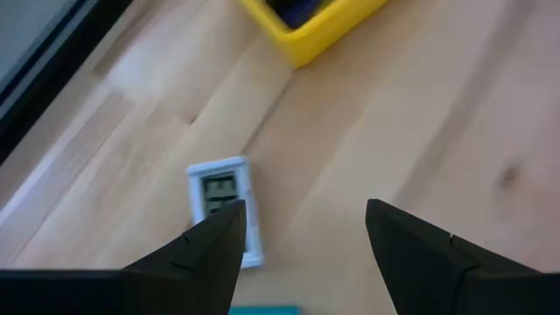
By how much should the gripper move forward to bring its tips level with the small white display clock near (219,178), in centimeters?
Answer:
Approx. 5.4 centimeters.
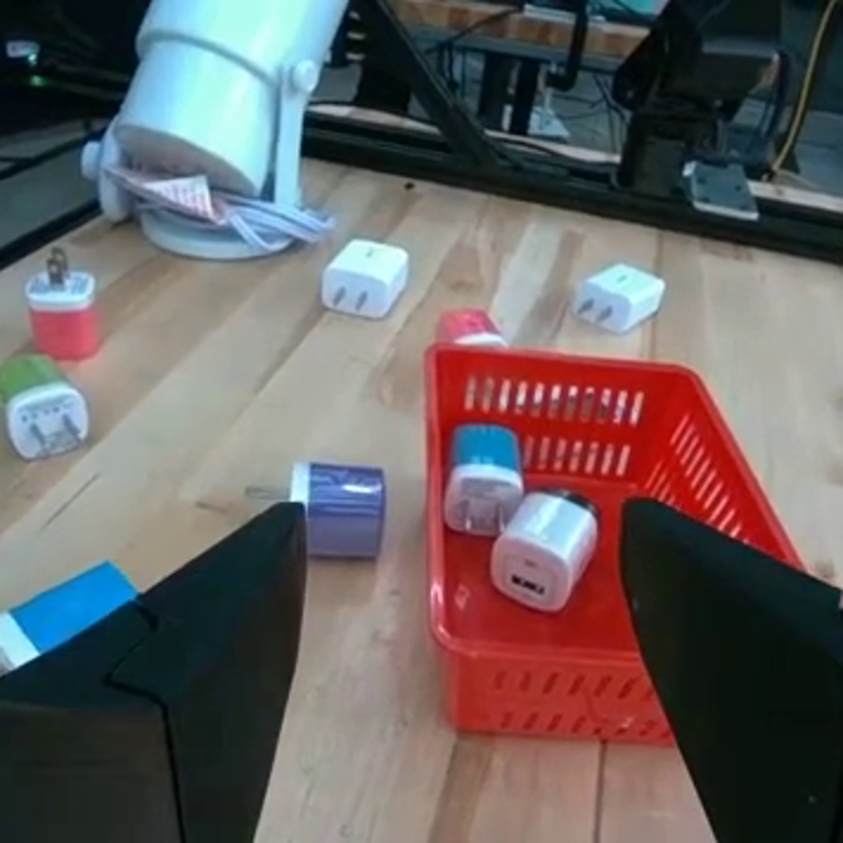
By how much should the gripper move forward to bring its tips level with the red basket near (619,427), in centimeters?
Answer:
Approx. 21.0 centimeters.
